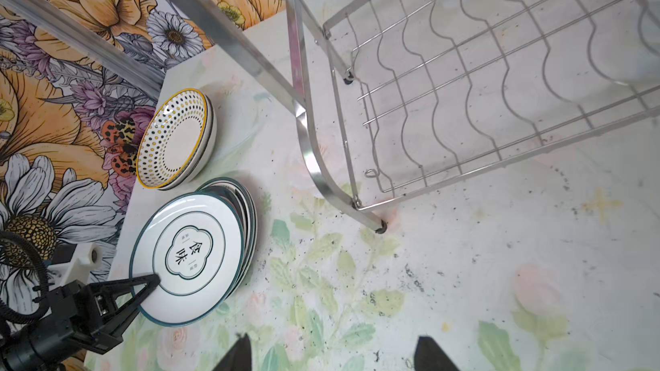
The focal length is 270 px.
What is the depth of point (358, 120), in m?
0.39
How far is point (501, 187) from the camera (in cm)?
28.1
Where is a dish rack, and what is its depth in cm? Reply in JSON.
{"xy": [514, 50], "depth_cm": 31.1}
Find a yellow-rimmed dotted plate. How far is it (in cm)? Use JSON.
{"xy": [170, 142], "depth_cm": 58.0}
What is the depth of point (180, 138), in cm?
57.0
